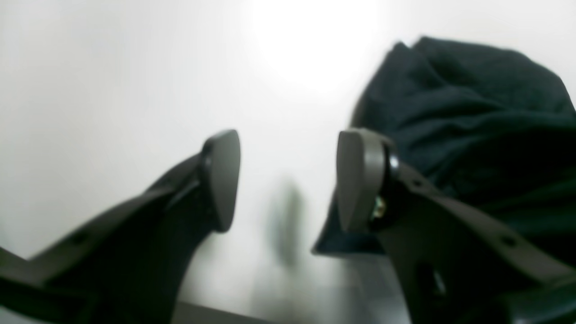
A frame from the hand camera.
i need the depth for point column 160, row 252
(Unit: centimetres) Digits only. 7.0
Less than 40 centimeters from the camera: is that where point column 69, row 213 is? yes
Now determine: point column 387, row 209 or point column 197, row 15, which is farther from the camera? point column 197, row 15
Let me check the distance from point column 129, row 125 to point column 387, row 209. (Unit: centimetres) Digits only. 17.4
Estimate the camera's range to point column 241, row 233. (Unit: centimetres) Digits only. 19.0
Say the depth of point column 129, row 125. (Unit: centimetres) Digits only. 16.9
